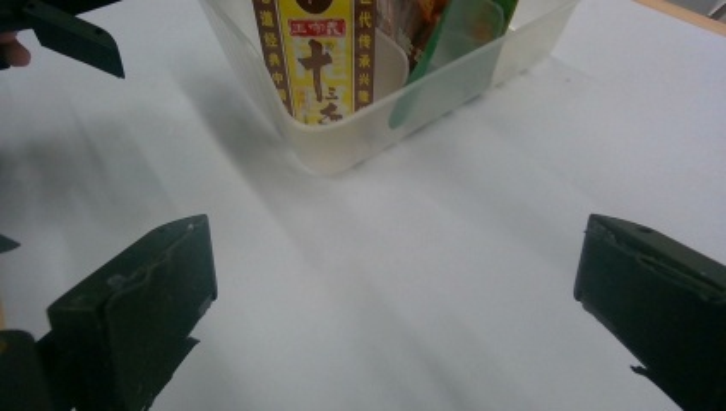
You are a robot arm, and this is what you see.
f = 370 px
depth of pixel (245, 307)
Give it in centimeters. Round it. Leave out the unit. 19
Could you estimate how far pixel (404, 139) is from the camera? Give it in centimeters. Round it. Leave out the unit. 25
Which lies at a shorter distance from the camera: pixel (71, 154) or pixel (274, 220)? pixel (274, 220)
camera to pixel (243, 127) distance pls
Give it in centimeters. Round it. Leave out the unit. 26
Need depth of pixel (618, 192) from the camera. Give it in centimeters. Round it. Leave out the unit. 21
